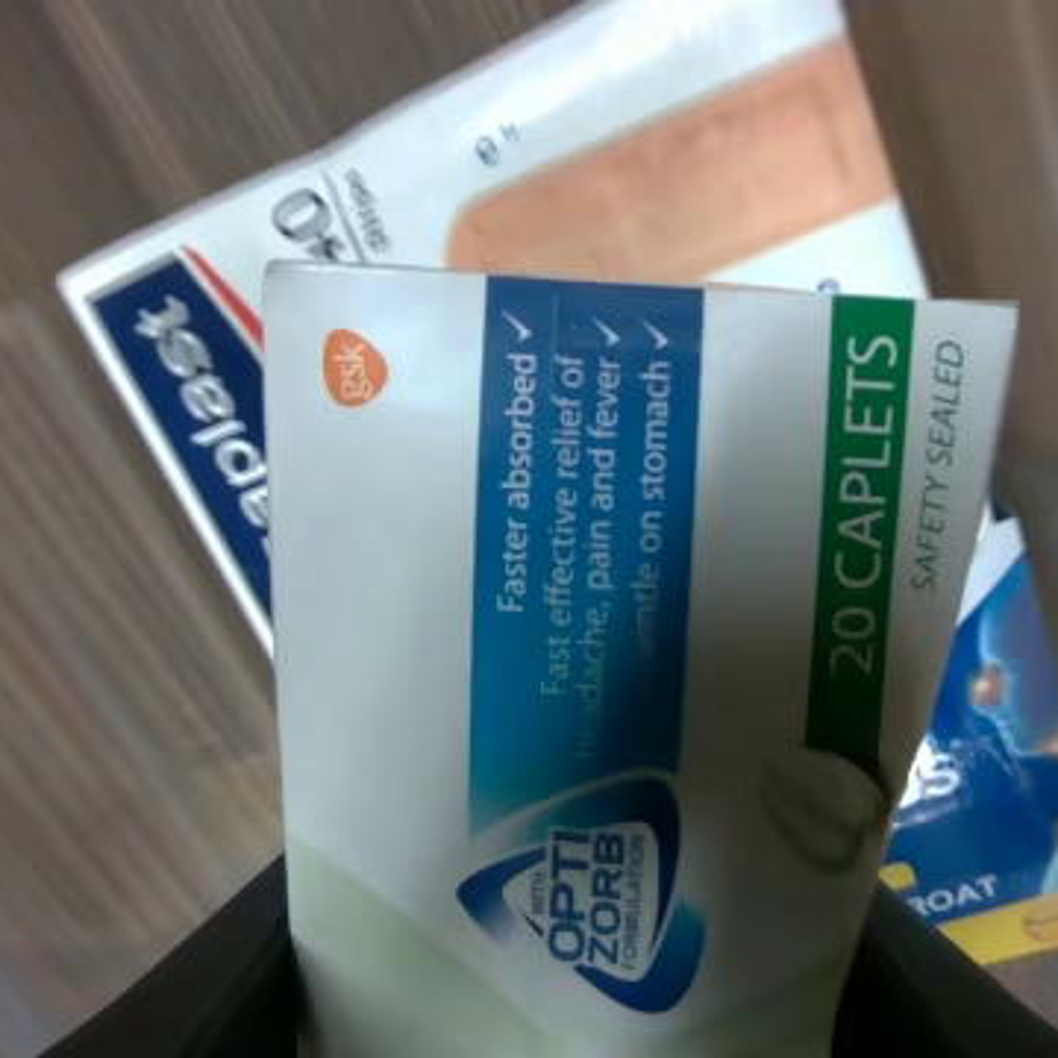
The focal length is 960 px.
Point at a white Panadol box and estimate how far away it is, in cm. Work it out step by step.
Pixel: (627, 501)
Edge pixels: (276, 658), (940, 671)
Size in the image = sqrt((940 - 276)^2 + (671 - 658)^2) = 664 px
Physical size: about 4.9 cm
Distance from the camera = focal length * physical size / size in the image = 960 * 4.9 / 664 = 7.1 cm
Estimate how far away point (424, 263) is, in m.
0.12
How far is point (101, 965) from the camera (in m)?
0.23
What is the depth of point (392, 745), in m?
0.07
